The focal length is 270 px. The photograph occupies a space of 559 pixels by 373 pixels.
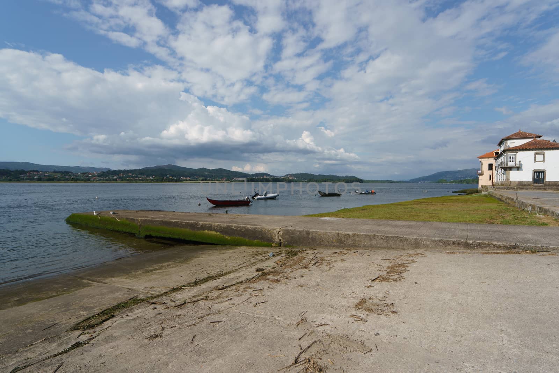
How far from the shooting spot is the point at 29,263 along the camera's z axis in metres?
10.2

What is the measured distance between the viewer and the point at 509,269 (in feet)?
14.9

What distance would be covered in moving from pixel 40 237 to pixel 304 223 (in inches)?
615

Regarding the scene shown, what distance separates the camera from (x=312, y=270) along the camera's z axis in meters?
5.34

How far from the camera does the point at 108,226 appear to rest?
52.7 feet

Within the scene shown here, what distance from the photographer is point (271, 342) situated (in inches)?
111

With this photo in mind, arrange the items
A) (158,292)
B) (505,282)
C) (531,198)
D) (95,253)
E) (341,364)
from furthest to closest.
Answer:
(531,198) > (95,253) > (158,292) > (505,282) > (341,364)

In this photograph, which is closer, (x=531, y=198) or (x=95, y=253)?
(x=95, y=253)

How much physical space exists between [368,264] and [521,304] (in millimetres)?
2414

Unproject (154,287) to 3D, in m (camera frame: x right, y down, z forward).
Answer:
(-2.49, 2.02, 5.46)

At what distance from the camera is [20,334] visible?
395 centimetres

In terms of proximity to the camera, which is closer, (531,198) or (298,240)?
(298,240)

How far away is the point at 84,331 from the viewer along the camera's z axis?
357 cm

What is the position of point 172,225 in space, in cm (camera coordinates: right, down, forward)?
(-487, 177, 1245)

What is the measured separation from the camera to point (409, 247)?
6656 mm

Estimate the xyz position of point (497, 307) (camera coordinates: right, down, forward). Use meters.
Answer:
(2.60, 1.45, 3.28)

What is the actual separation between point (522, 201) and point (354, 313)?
16714 mm

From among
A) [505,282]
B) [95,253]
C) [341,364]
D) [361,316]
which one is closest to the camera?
[341,364]

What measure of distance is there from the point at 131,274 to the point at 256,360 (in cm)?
587

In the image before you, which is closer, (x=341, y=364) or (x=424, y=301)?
(x=341, y=364)

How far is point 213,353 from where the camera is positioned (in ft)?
8.91

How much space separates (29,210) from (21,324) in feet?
114

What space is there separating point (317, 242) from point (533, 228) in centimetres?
607
